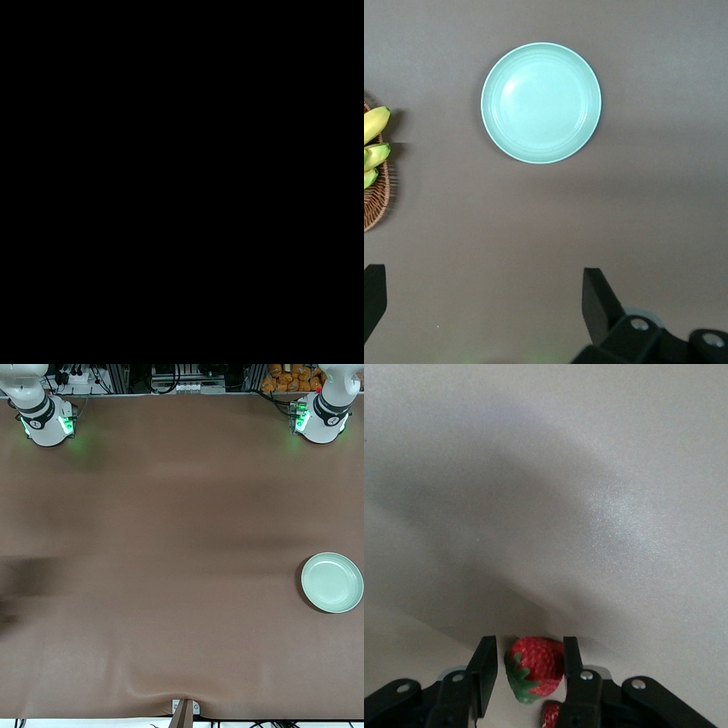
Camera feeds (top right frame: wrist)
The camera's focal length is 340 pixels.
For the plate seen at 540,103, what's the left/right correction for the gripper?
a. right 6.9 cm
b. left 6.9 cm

a

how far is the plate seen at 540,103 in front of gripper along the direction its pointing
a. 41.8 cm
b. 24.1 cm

a

